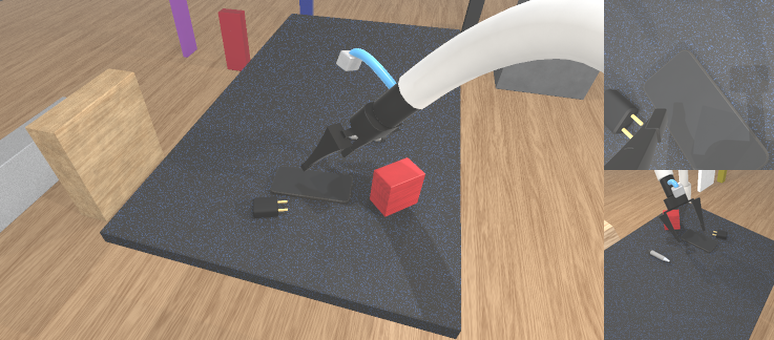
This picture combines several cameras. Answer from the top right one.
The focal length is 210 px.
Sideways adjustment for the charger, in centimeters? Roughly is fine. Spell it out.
Twelve centimetres to the left.
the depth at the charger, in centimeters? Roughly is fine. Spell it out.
Twenty-three centimetres.
